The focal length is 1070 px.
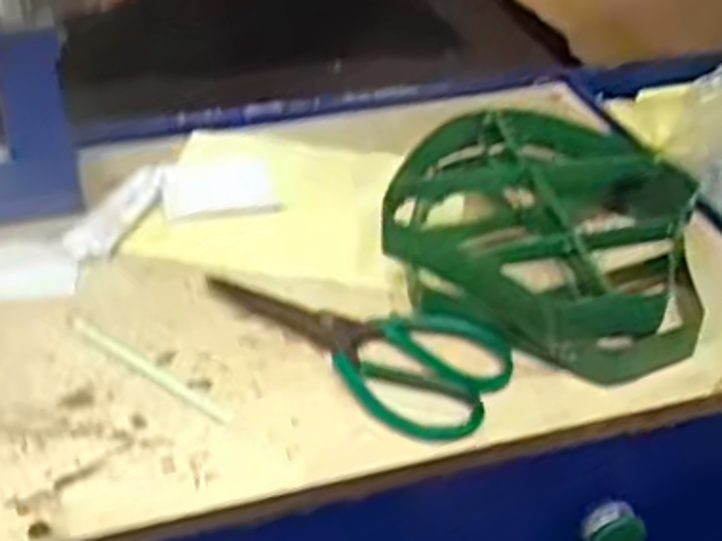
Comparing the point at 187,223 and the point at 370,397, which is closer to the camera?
the point at 370,397

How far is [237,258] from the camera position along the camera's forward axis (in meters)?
0.766

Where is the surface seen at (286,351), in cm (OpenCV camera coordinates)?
(-4.7, 5.3, 67.7)

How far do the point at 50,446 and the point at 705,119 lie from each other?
0.580 metres

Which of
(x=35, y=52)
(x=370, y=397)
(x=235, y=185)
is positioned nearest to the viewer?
(x=370, y=397)

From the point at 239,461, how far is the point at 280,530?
0.094 m

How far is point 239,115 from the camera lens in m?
0.917

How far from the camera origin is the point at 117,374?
65.5 centimetres

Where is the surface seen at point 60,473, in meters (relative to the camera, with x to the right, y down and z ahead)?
(-0.166, 0.113, 0.585)

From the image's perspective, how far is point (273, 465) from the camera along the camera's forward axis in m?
0.595

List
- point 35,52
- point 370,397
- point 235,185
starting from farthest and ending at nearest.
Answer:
point 235,185 > point 35,52 > point 370,397

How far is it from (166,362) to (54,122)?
8.22 inches

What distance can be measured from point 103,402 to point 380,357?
0.174m

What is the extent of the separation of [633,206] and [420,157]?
16.3 centimetres

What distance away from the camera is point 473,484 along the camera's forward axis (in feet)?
2.187

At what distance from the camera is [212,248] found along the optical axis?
0.775 metres

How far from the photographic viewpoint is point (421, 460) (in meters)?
0.594

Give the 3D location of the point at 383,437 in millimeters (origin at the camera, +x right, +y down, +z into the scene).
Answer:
(13, 97, 608)

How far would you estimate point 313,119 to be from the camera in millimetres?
906

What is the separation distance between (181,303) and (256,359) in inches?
3.03

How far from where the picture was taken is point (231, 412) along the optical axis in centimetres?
63.1

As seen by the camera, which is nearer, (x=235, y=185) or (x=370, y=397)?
(x=370, y=397)

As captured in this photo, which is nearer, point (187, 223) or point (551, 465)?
point (551, 465)
